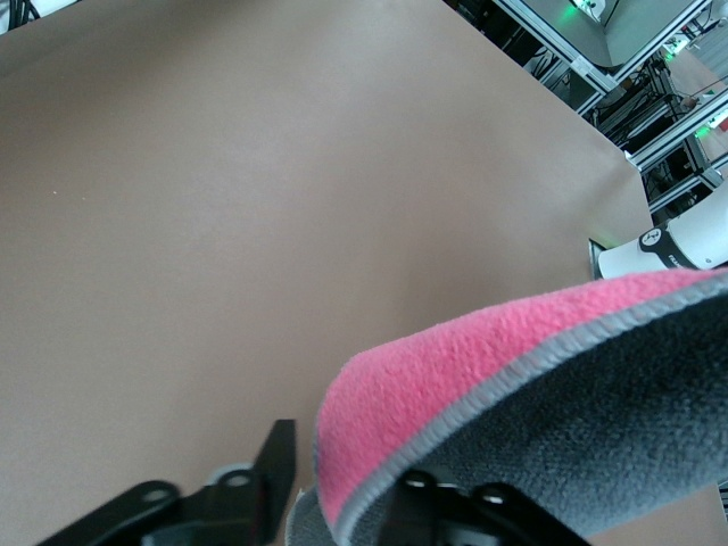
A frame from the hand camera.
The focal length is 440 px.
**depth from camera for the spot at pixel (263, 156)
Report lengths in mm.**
615 millimetres

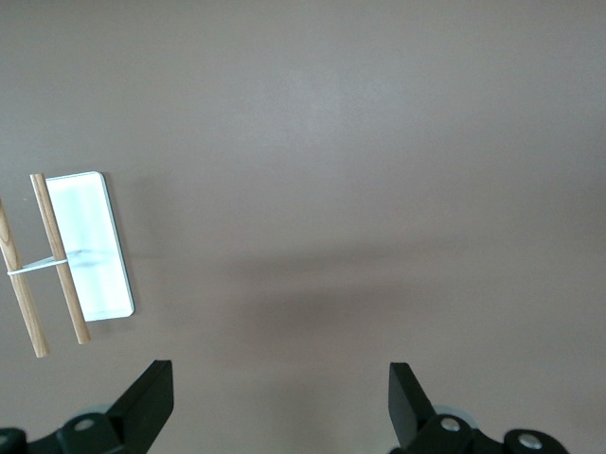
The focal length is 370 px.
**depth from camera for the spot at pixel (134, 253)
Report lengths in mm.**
631 millimetres

